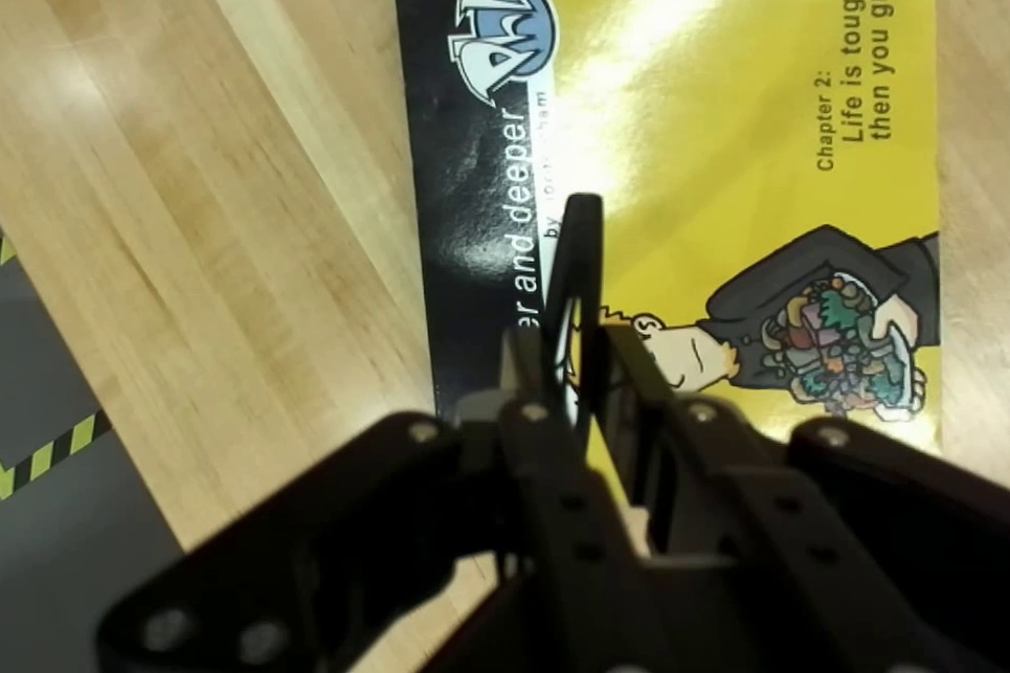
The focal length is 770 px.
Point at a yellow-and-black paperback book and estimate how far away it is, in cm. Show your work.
Location: (672, 64)
Endpoints: (415, 191), (936, 182)
Apparent size = √((936 - 415)² + (191 - 182)²) = 521 px
True size ≈ 19.1 cm
Distance from the camera = focal length × true size / apparent size = 770 × 19.1 / 521 = 28.2 cm
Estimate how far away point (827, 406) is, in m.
0.289
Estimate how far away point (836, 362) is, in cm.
28.5
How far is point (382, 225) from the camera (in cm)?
34.7
